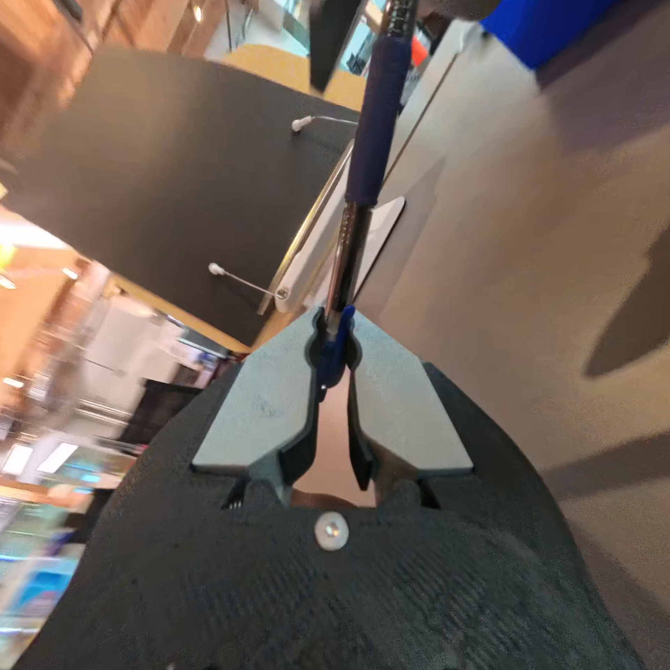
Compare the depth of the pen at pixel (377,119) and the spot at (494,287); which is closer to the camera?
The pen at pixel (377,119) sits closer.
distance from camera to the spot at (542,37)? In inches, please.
Roughly 9.0 inches.
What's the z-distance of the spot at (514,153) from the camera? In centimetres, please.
About 22.4 centimetres.
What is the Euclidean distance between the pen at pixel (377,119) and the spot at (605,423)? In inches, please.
My estimate is 5.2 inches.
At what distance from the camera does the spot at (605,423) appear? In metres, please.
Estimated at 0.106 metres.
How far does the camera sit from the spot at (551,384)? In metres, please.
That's 0.127 metres.
